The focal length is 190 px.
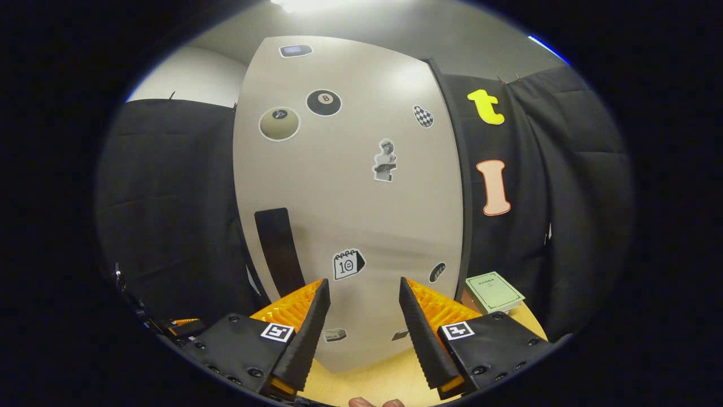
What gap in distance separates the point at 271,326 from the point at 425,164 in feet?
0.898

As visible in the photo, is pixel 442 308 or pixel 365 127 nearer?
pixel 442 308

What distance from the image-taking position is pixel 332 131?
184mm

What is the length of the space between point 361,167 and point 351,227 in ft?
0.260

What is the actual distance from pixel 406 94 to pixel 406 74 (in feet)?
0.202

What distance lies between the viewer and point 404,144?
23.1cm

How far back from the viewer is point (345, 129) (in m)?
0.191

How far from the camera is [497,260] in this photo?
69.5 centimetres

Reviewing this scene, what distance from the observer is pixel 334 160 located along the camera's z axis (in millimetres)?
188

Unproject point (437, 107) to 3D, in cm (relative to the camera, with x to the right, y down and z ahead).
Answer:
(13.8, -21.0, 26.3)

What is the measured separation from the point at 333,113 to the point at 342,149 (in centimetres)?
5.2

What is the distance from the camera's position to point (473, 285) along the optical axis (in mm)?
553

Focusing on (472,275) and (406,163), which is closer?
(406,163)

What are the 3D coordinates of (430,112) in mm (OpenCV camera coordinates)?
(117, -185, 255)

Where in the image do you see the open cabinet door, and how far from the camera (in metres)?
[350, 198], 0.201 metres

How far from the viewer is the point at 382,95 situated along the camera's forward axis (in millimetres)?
210

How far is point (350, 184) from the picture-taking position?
20.0 cm

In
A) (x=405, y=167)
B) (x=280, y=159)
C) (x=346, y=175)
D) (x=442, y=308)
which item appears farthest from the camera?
(x=405, y=167)
